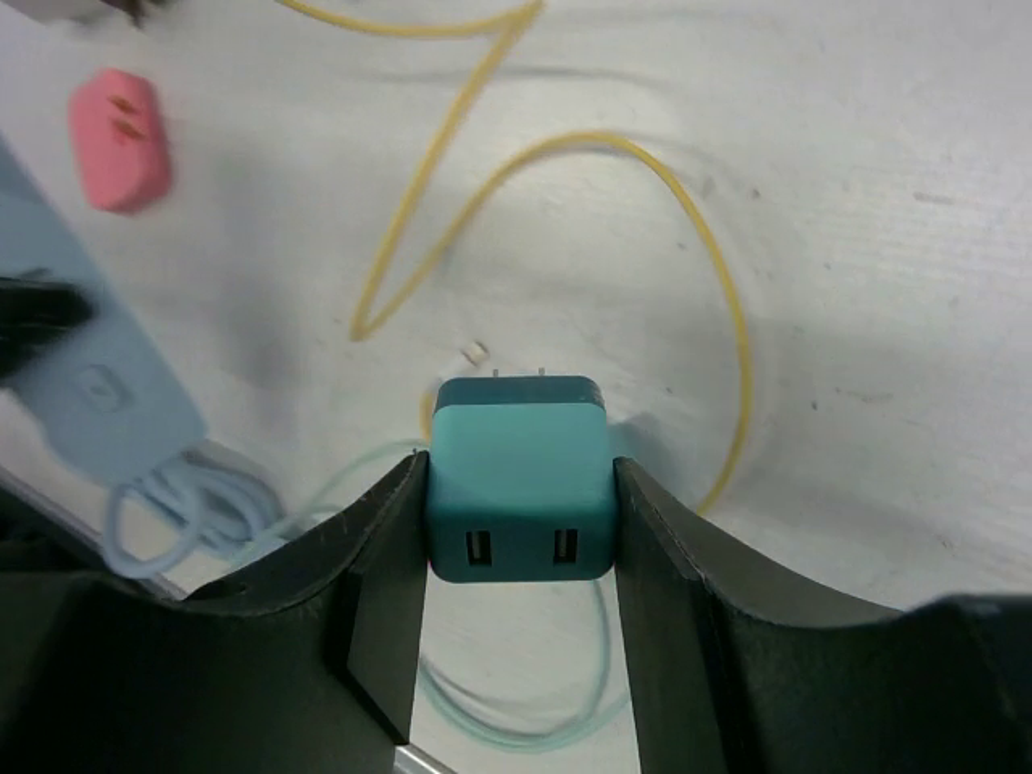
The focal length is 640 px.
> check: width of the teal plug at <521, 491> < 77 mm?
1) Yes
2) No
1
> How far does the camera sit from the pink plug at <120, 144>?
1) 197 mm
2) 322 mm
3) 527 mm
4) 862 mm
2
